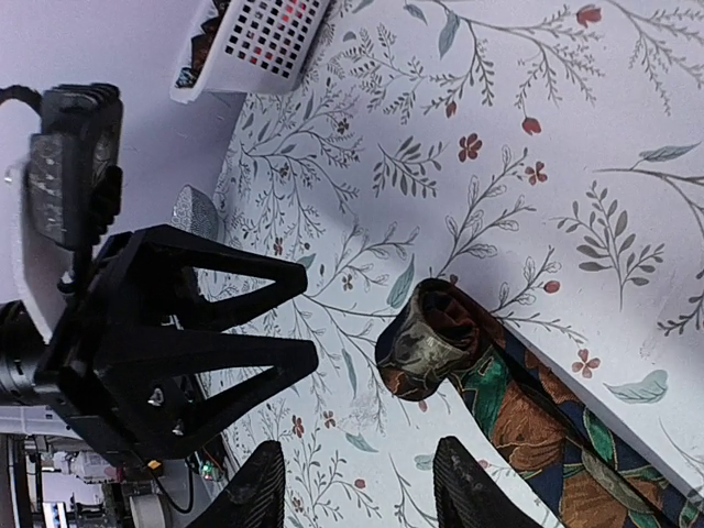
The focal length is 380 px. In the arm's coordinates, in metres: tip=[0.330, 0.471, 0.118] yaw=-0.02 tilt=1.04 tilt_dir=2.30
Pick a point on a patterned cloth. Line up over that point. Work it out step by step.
Patterned cloth: at (597, 484)
Spot straight below the gripper: (509, 406)
Error right in the picture: about 0.041 m
Error up in the picture: about -0.036 m
Picture right, in the arm's axes = (cos(yaw), sin(yaw)) = (cos(-0.02), sin(-0.02)) = (1.000, -0.020)
Picture up, in the arm's axes = (-sin(yaw), cos(yaw)) = (0.020, 1.000)
Move = error right * picture right + error up * picture up = 0.041 * (1.000, -0.020) + (-0.036) * (0.020, 1.000) = (0.040, -0.037) m
Target = tip + move = (0.330, 0.471) + (0.040, -0.037) = (0.370, 0.434) m
Distance to move = sqrt(0.040^2 + (-0.037)^2) = 0.054 m
Lined up before moving (within 0.02 m)? 0.054 >= 0.02, so no
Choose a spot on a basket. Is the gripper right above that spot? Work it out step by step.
Basket: at (265, 37)
Spot straight below the gripper: (509, 406)
Error right in the picture: about -0.156 m
Error up in the picture: about 0.305 m
Picture right, in the arm's axes = (cos(yaw), sin(yaw)) = (cos(-0.02), sin(-0.02)) = (1.000, -0.020)
Picture up, in the arm's axes = (-sin(yaw), cos(yaw)) = (0.020, 1.000)
Move = error right * picture right + error up * picture up = -0.156 * (1.000, -0.020) + 0.305 * (0.020, 1.000) = (-0.150, 0.308) m
Target = tip + move = (0.330, 0.471) + (-0.150, 0.308) = (0.180, 0.779) m
Distance to move = sqrt((-0.150)^2 + 0.308^2) = 0.343 m
Lined up (within 0.02 m)? 0.343 >= 0.02, so no
